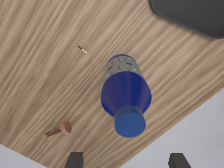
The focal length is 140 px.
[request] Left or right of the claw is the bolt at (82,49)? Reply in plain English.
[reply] To grasp the bolt at (82,49), the jaws have to slide left.
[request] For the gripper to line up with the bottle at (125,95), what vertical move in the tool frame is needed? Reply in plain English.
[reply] Aligning the fingers with the bottle at (125,95), as seen in the wrist camera, takes a vertical move of 15 mm up.
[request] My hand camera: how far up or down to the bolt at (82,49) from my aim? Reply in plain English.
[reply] The up/down move of the end effector in its own frame that lines it up with the bolt at (82,49) is 34 mm up.
